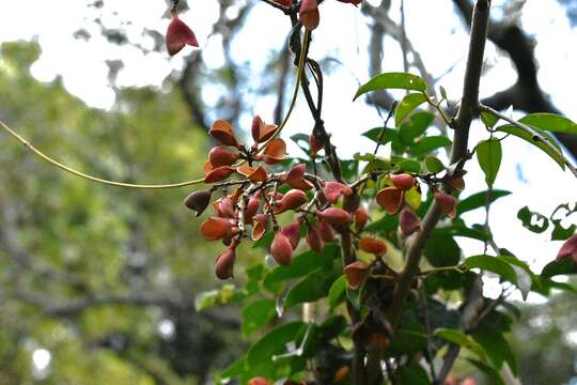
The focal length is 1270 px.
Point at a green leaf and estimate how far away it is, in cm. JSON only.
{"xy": [303, 264], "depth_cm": 68.8}
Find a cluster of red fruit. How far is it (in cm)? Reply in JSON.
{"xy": [296, 199], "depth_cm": 54.7}
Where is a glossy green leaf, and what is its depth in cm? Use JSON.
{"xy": [392, 83], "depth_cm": 58.0}
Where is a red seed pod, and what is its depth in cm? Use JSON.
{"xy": [178, 35], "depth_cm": 55.1}
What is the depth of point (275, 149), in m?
0.572
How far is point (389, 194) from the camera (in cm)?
55.2
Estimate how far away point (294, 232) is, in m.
0.565
